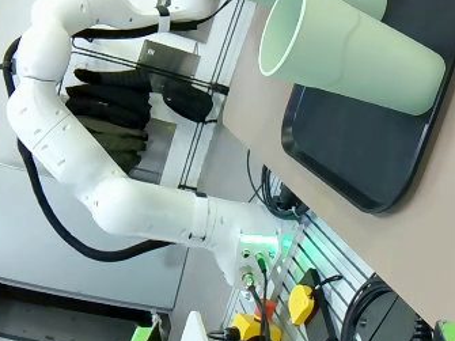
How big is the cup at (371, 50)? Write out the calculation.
Real span ≈ 17.1 cm
Edge pixels: (266, 23), (445, 70)
Apparent span = sqrt((445 - 266)^2 + (70 - 23)^2) = 185 px
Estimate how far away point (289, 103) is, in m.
0.736
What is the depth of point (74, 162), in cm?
83.4
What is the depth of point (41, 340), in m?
4.880
